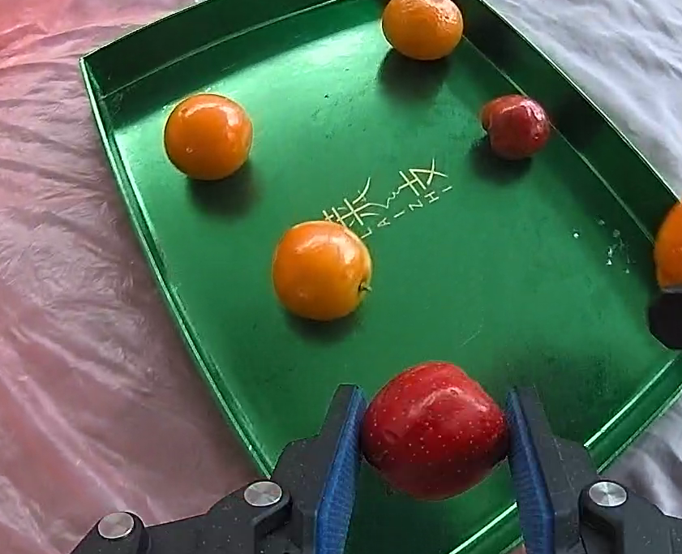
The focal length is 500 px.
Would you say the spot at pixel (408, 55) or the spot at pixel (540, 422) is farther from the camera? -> The spot at pixel (408, 55)
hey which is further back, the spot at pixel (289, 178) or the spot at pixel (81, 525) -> The spot at pixel (289, 178)
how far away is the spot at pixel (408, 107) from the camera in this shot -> About 9.9 inches
